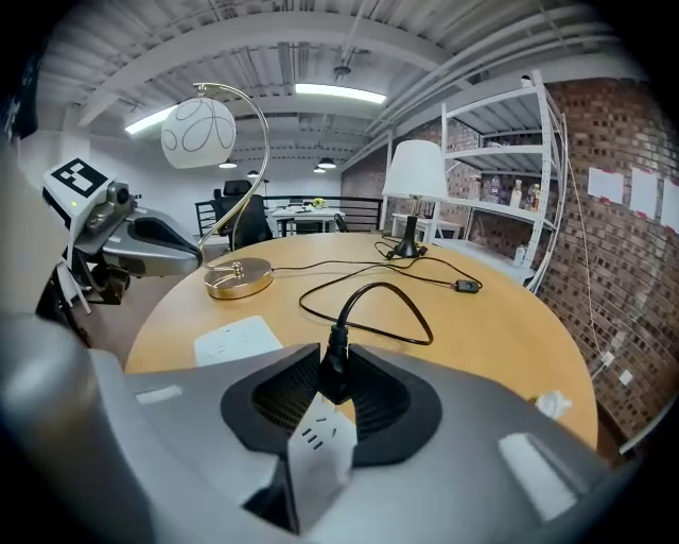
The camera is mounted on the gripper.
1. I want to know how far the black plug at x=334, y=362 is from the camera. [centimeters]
9.4 cm
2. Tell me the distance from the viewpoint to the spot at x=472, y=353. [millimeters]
163 mm
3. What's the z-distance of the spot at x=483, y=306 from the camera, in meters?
0.255 m
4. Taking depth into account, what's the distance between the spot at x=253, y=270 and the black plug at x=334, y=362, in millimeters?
287 mm
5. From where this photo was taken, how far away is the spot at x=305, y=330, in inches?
8.1 in
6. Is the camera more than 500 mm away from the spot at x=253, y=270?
No
